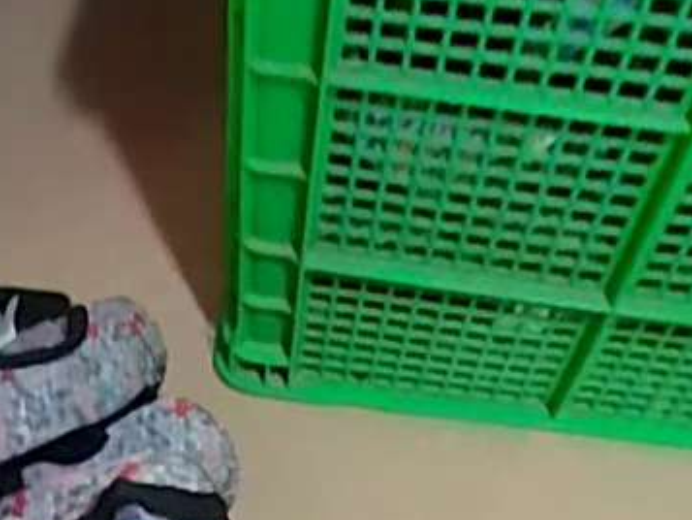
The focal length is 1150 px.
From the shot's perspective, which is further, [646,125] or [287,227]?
[287,227]

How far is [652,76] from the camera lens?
0.581 metres

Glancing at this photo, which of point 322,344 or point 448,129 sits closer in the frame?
point 448,129

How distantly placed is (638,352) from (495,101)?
0.237 metres

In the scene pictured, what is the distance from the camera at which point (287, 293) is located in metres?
0.729

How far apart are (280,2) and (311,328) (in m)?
0.271

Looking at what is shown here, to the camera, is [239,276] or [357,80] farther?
[239,276]

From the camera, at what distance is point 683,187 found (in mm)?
622

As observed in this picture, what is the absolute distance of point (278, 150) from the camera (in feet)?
2.079

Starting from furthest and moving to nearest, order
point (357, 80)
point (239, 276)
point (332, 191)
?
point (239, 276), point (332, 191), point (357, 80)

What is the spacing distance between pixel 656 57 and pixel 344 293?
24.8cm

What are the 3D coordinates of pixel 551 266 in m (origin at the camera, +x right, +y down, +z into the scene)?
(0.120, 0.004, 0.690)

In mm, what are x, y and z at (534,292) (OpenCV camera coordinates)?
(113, 20, 708)

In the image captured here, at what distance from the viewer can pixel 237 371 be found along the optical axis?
80.6cm

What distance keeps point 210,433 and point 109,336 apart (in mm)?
89

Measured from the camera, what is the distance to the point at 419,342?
30.21 inches

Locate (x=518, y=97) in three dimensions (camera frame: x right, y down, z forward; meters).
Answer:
(0.086, -0.081, 0.594)

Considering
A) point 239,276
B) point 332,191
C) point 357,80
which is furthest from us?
point 239,276

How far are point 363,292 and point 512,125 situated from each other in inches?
6.55

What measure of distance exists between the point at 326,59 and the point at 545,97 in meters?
0.112

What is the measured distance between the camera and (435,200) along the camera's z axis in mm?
660

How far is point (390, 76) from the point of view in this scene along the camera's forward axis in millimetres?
592

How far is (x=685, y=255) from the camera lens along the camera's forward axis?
2.209ft
